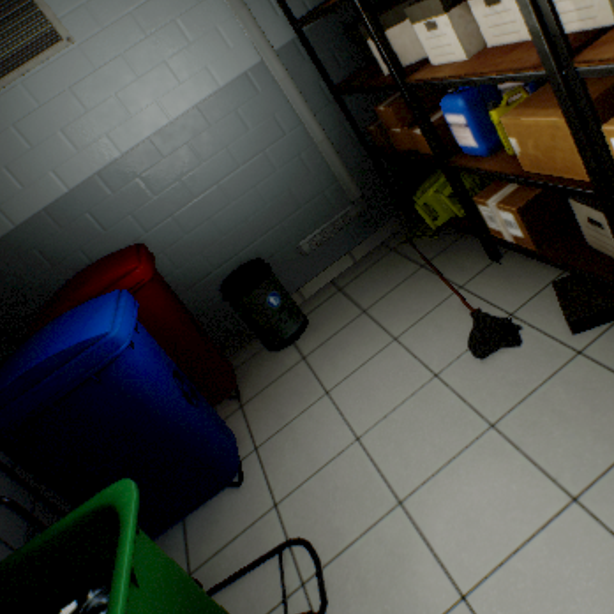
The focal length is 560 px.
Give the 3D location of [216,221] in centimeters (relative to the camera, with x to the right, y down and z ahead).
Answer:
(-63, -62, 405)

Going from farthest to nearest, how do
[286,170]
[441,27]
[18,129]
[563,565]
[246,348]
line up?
[246,348] > [286,170] > [18,129] > [441,27] > [563,565]

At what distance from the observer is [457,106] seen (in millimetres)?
2581

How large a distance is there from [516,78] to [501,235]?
119 centimetres

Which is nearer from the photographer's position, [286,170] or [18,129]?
[18,129]

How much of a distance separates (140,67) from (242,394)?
221 centimetres

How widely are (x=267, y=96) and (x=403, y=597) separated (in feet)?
10.3

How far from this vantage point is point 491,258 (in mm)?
3306

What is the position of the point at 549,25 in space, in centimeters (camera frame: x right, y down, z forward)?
(74, -86, 160)

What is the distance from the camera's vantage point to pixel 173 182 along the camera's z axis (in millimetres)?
3893

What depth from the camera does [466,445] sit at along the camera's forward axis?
2.38m

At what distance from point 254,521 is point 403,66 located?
8.21 feet

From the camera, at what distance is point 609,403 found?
211 cm

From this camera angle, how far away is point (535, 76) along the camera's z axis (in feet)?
6.00

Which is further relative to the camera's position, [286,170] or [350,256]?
[350,256]

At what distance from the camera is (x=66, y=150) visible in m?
3.66

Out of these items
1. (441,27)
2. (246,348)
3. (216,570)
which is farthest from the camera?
(246,348)

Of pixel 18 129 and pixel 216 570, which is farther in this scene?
pixel 18 129

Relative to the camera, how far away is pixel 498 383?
2536mm

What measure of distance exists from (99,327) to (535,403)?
1.90 meters

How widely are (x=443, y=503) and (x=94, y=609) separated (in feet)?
4.15

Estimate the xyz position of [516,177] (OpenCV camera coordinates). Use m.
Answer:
(0.94, -0.58, 2.41)

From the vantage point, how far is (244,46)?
3.72 metres
